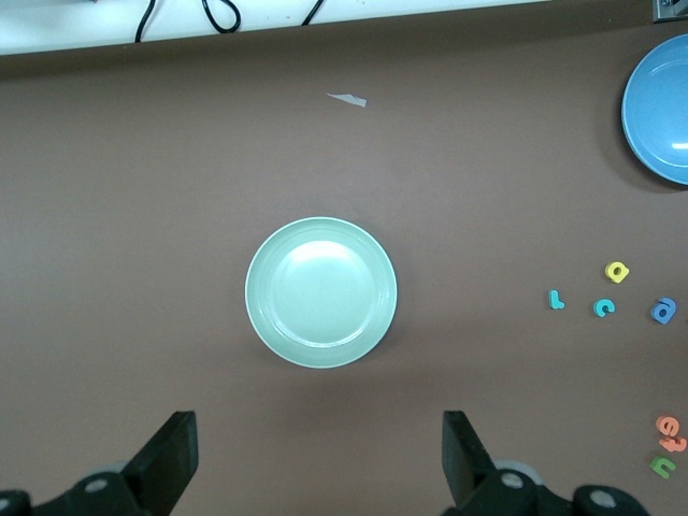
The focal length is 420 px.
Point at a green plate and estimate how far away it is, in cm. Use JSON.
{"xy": [320, 282], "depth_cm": 56.3}
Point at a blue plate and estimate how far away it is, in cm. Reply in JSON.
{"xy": [656, 97], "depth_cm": 55.2}
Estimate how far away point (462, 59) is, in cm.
56.2
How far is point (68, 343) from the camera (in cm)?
57.6
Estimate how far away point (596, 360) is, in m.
0.564
